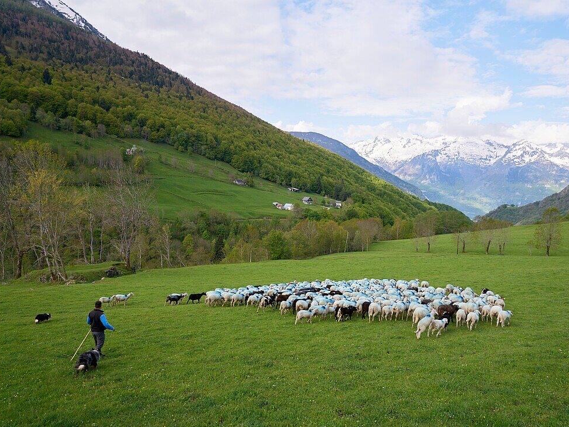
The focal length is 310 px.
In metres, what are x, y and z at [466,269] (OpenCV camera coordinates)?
(24.54, 7.57, 40.25)

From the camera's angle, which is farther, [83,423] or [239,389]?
[239,389]

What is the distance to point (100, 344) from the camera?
1298cm

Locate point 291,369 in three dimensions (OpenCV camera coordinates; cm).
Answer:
(30, 624, 1219)

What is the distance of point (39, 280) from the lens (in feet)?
118

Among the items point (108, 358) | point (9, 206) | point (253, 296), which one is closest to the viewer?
point (108, 358)

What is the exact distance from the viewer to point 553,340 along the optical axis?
13.9 meters

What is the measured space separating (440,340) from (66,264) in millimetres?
58249

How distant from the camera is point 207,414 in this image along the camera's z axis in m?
9.19

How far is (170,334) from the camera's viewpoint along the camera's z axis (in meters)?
16.5

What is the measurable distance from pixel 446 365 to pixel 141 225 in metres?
54.7

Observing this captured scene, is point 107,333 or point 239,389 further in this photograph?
point 107,333

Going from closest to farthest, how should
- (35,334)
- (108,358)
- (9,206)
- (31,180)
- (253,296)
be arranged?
(108,358)
(35,334)
(253,296)
(31,180)
(9,206)

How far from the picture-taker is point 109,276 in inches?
1512

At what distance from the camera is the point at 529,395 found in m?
9.35

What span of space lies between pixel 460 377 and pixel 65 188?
7802 cm

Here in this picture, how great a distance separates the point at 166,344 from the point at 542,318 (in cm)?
2144

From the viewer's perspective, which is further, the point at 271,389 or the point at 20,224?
the point at 20,224

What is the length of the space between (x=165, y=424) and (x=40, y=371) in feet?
21.3

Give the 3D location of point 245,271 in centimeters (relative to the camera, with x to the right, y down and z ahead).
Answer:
(-554, 847, 4425)

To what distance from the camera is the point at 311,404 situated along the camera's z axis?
962 centimetres

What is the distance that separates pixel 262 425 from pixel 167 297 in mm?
19982

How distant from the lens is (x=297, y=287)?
2727 cm
